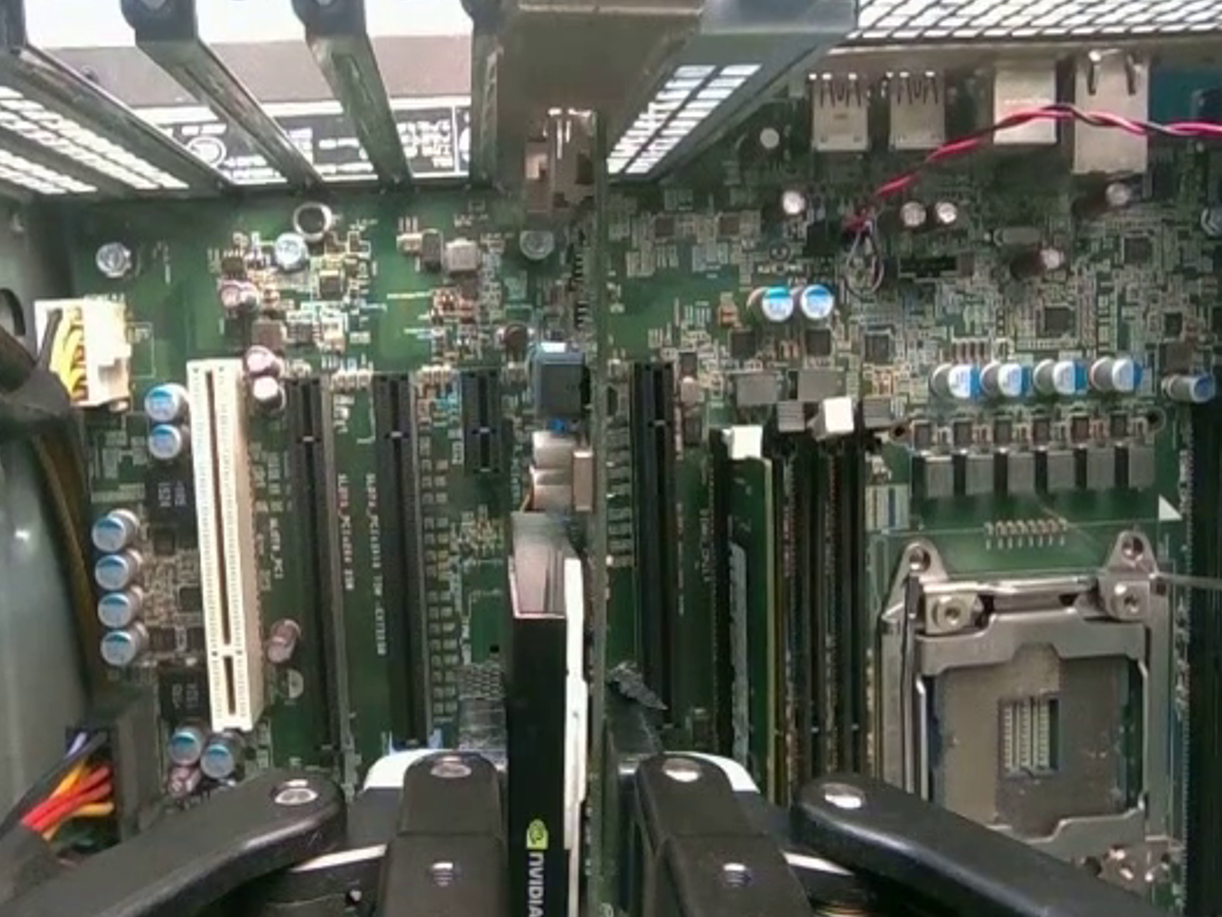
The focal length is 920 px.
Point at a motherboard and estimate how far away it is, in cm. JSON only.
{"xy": [852, 446], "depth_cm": 22.1}
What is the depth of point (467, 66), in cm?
13.0
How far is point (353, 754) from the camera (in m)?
0.23
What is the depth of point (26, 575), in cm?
20.3
